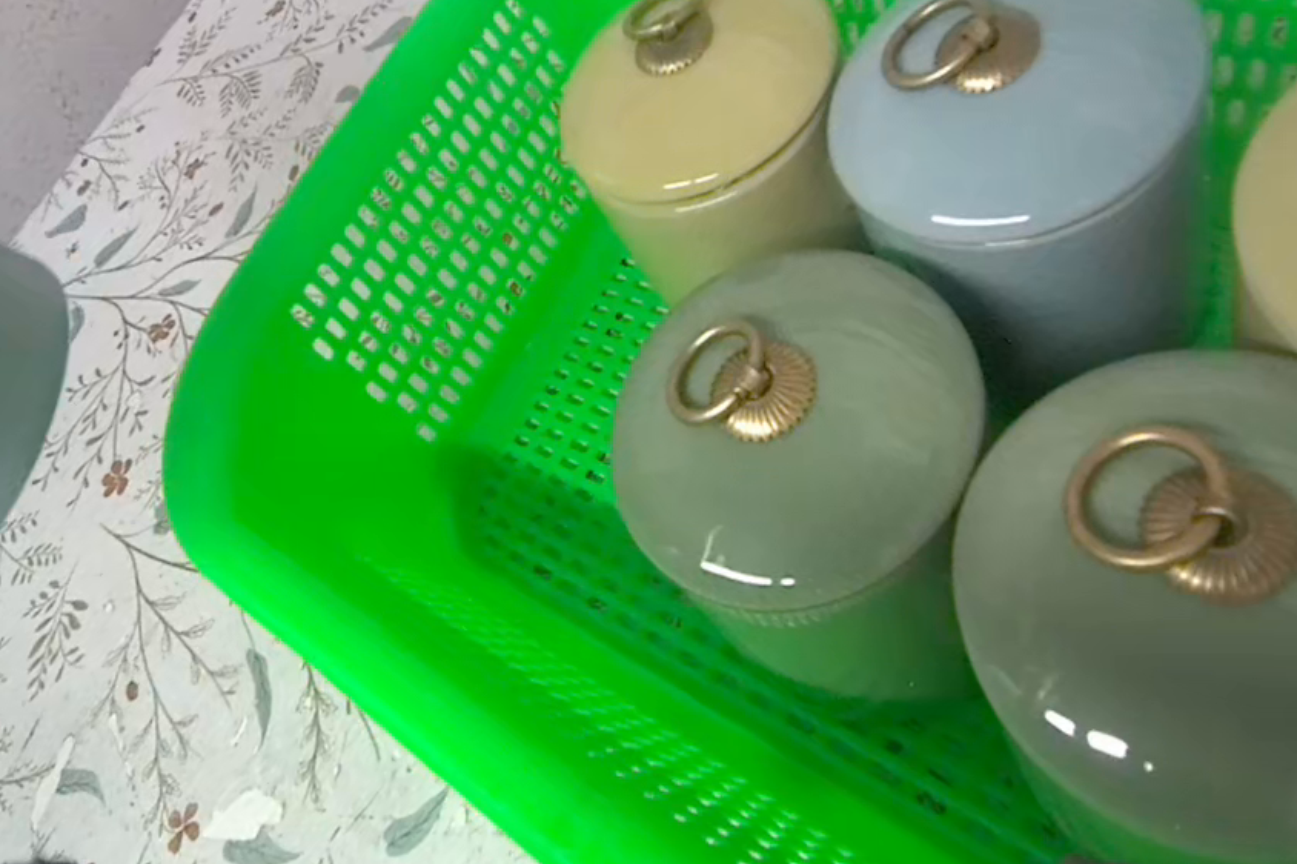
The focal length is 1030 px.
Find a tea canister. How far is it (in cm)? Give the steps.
Pixel: (804, 389)
Opposite edges: (612, 463), (965, 480)
Apparent size = √((965 - 612)² + (480 - 463)²) = 353 px
Physical size ≈ 7.2 cm
Distance = focal length × physical size / apparent size = 1030 × 7.2 / 353 = 21.0 cm
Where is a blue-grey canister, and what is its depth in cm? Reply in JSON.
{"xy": [1019, 108], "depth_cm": 22.2}
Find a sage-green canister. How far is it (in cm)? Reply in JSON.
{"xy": [1243, 581], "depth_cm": 15.4}
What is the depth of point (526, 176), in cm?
37.3
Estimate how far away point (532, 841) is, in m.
0.186
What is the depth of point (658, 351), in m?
0.238
